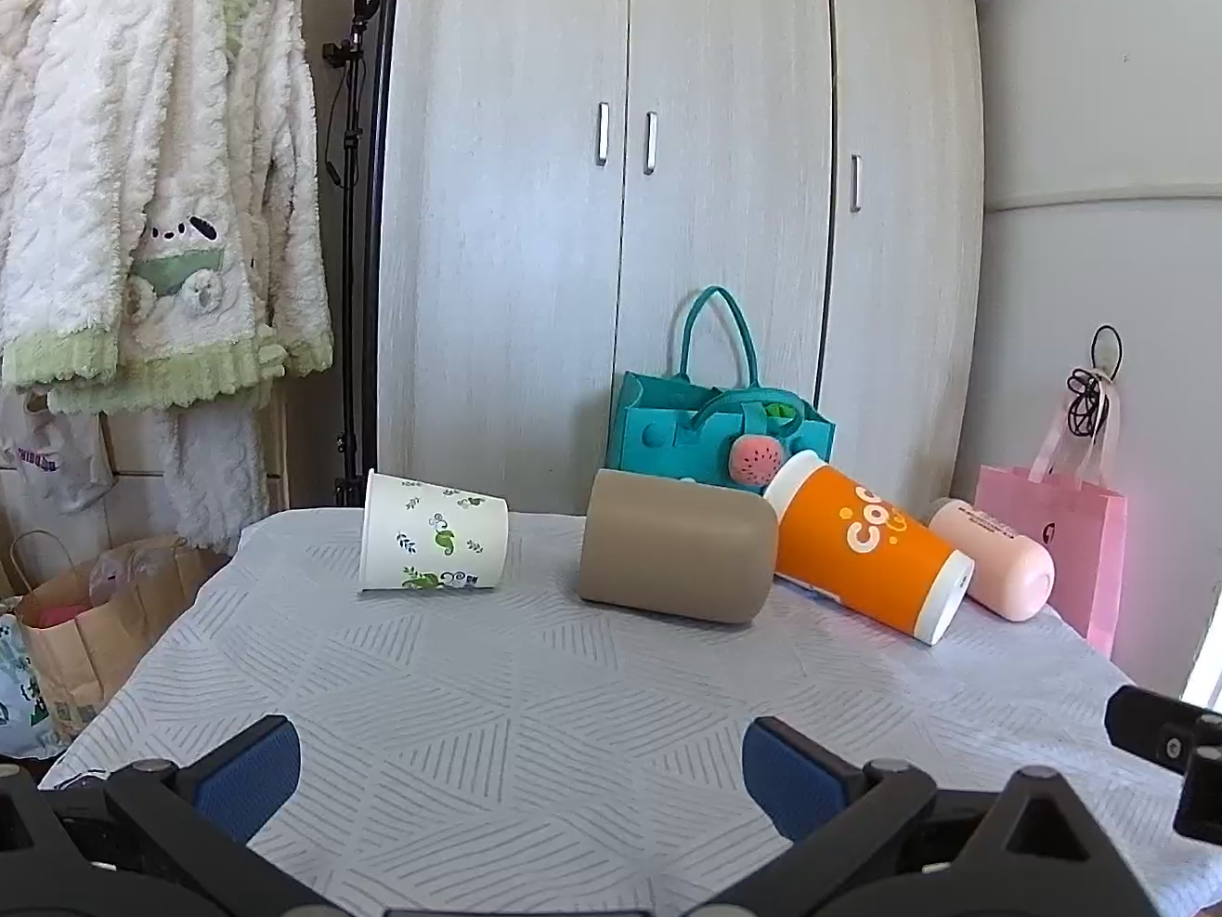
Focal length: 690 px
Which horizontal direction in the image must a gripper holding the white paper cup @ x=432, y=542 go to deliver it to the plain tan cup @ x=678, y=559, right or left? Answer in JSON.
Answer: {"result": "right"}
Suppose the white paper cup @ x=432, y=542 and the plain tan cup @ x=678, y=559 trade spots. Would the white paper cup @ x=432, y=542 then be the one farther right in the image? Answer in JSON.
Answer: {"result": "yes"}
